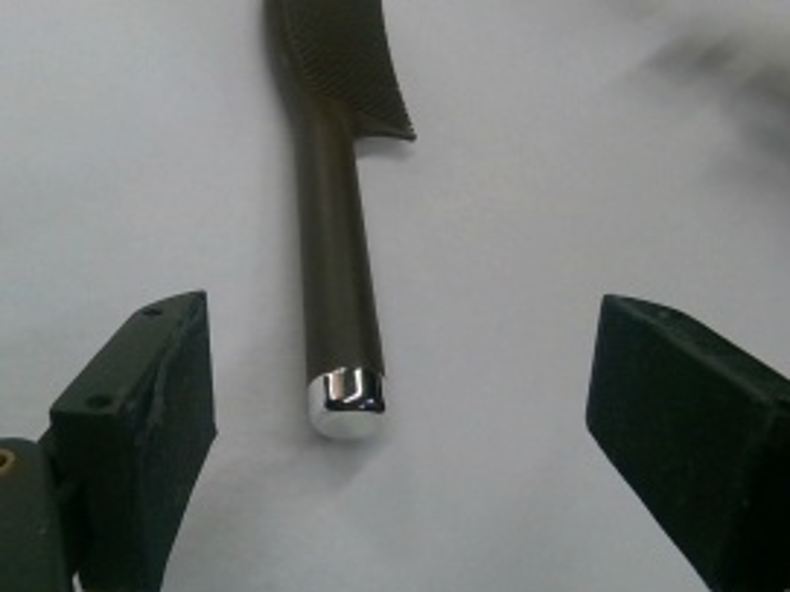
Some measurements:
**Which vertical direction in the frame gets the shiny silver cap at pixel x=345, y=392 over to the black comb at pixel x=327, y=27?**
Up

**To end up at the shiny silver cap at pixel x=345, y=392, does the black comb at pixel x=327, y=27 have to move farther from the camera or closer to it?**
Closer

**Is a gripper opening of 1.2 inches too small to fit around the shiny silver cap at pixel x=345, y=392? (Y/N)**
N

